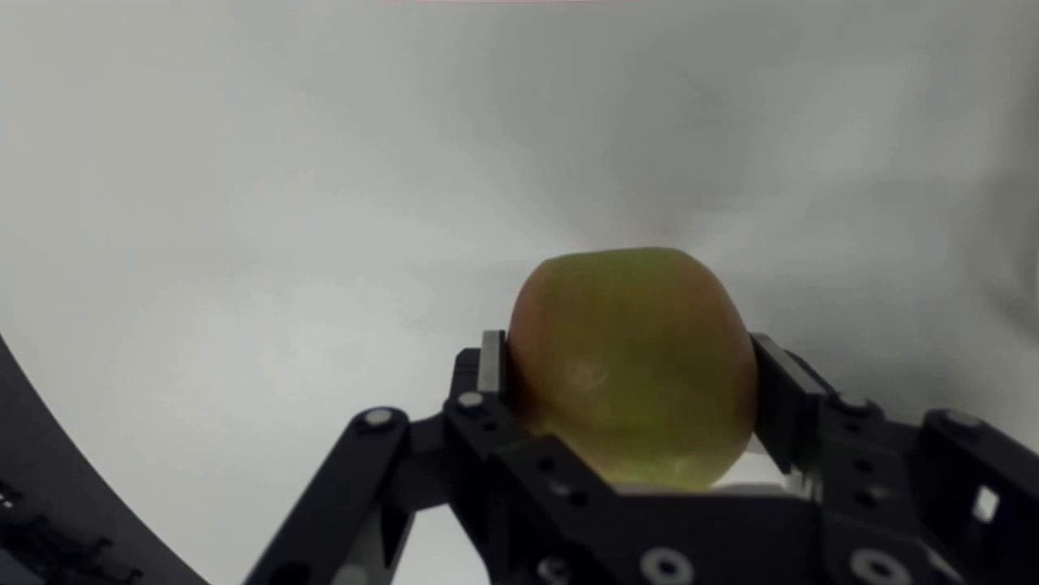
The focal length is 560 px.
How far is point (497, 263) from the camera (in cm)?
21.0
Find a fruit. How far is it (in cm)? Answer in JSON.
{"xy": [629, 340], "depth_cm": 13.2}
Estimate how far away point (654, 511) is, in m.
0.086
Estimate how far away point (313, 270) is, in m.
0.234
